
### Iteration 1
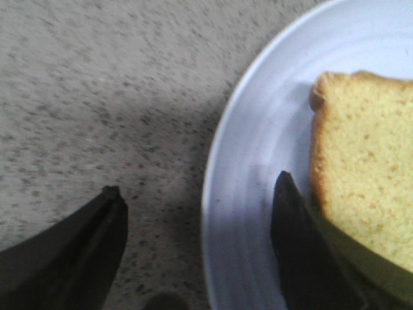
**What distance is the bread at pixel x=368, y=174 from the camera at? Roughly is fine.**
Somewhere near 128mm.

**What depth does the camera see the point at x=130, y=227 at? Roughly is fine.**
Roughly 144mm.

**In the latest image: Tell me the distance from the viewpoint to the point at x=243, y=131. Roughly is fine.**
Depth: 139mm.

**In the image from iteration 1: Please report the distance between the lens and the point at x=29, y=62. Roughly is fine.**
The depth is 155mm.


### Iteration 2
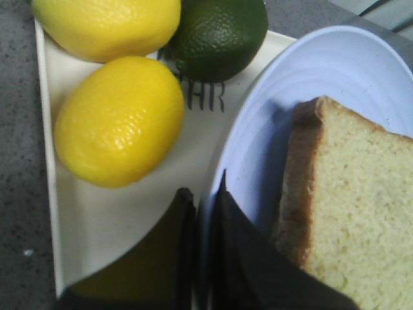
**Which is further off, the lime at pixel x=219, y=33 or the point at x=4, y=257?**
The lime at pixel x=219, y=33 is further.

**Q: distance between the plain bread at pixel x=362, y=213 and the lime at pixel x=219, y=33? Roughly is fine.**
About 131mm, straight-line.

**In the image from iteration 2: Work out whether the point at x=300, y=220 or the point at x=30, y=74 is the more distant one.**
The point at x=30, y=74 is more distant.

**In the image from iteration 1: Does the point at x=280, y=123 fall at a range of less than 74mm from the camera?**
No

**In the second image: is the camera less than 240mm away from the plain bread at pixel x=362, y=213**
Yes

